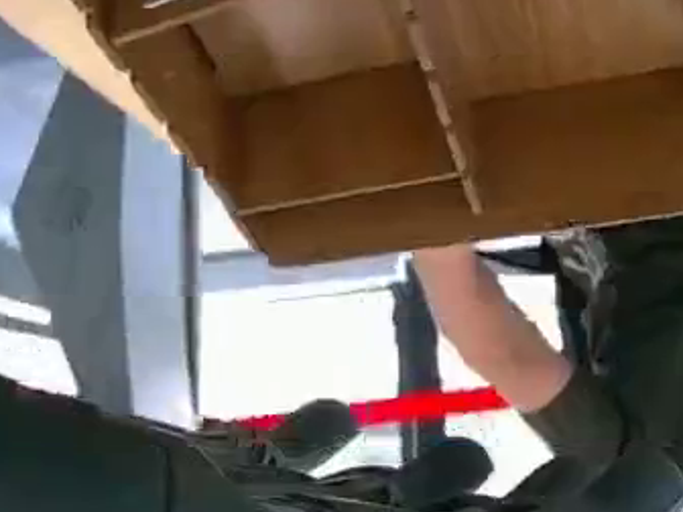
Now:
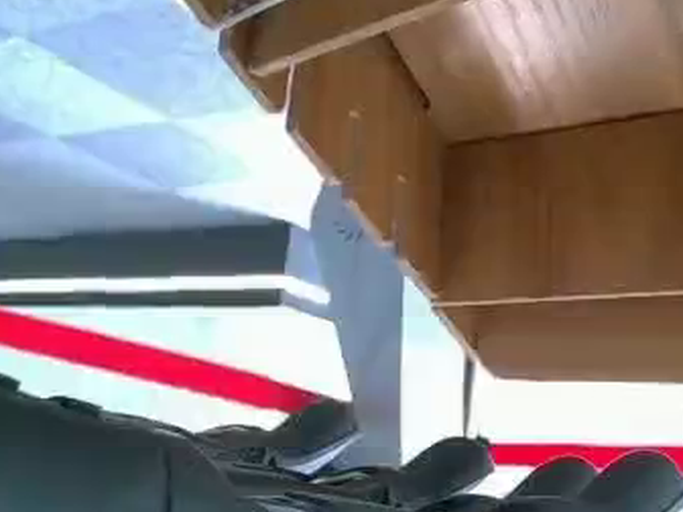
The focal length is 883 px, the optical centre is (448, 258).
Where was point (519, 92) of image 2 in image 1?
[283, 57]
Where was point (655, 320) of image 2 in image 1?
[388, 210]
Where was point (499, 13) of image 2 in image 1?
[267, 5]
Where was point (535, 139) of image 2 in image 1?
[292, 91]
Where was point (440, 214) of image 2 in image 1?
[229, 149]
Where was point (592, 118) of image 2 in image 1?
[335, 75]
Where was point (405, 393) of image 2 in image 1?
[132, 376]
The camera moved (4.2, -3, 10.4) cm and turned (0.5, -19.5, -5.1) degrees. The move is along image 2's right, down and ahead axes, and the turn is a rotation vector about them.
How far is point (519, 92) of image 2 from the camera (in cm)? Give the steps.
In image 1: (283, 57)
Lens distortion: small
With the camera's turn undone = (283, 57) rotated by (-0.5, 19.5, 5.1) degrees = (604, 65)
Parallax in x = 604 − 519 = 85 px
Pixels from centre = 604 − 448 = 156 px
Depth = (focal length × move right − pixels from centre × move ahead) / parallax = (883 × 4.2 − 156 × 10.4) / 85 = (3708.6 − 1622.4) / 85 = 2086.2 / 85 = 24.5 cm
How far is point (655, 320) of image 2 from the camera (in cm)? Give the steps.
In image 1: (388, 210)
Lens distortion: small
With the camera's turn undone = (388, 210) rotated by (-0.5, 19.5, 5.1) degrees = (699, 225)
Parallax in y = 225 − 320 = -95 px
Pixels from centre = 225 − 258 = -33 px
Depth = (focal length × move down − pixels from centre × move ahead) / parallax = (883 × (-3) − (-33) × 10.4) / (-95) = (-2649 − (-343.2)) / (-95) = -2305.8 / (-95) = 24.3 cm
